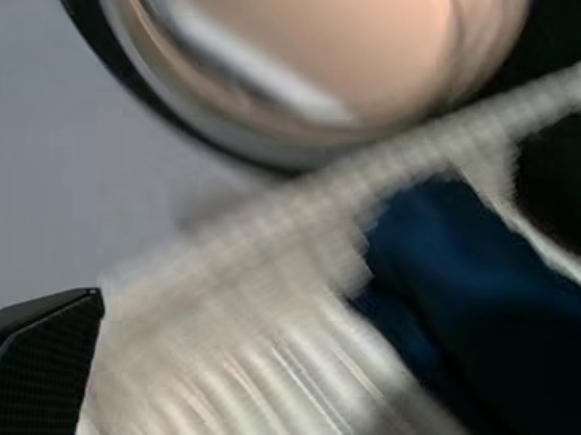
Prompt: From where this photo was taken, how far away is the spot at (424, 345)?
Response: About 12.4 in from the camera.

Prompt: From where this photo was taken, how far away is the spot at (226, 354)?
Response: About 13.3 in from the camera.

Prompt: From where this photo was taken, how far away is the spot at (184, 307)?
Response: About 12.7 in from the camera.

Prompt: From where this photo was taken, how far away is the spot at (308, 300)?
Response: About 14.1 in from the camera.

